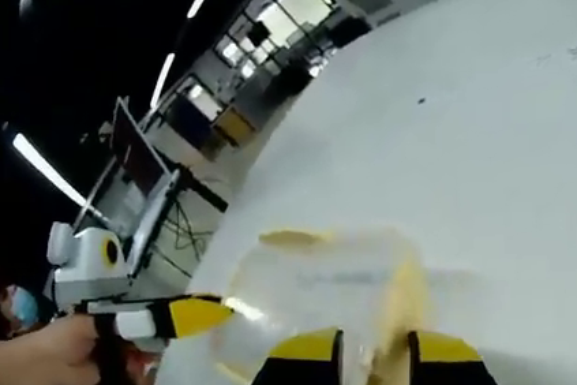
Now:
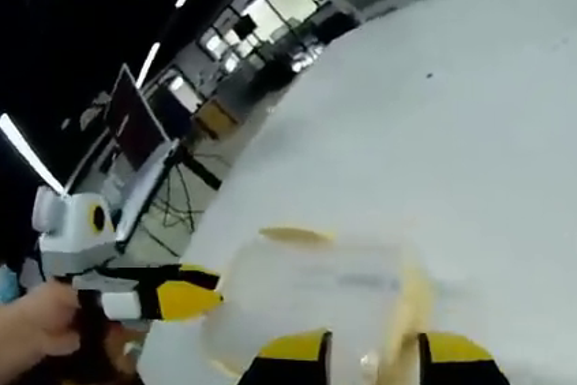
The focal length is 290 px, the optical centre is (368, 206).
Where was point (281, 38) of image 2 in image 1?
[297, 43]
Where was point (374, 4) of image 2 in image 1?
[385, 7]
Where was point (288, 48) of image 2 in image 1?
[304, 52]
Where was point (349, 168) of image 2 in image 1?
[336, 217]
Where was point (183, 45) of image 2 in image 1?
[199, 54]
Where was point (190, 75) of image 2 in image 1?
[208, 83]
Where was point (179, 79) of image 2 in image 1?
[197, 87]
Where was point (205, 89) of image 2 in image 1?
[223, 96]
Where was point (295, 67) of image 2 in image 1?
[312, 71]
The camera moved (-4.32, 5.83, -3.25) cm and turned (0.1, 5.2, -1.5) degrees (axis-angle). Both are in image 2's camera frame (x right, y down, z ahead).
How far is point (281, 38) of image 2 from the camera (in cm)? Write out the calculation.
In image 1: (297, 43)
Lens distortion: too large to triangulate
Depth ≈ 431.1 cm
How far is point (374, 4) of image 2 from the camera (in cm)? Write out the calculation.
In image 1: (385, 7)
Lens distortion: too large to triangulate
Depth ≈ 185.0 cm
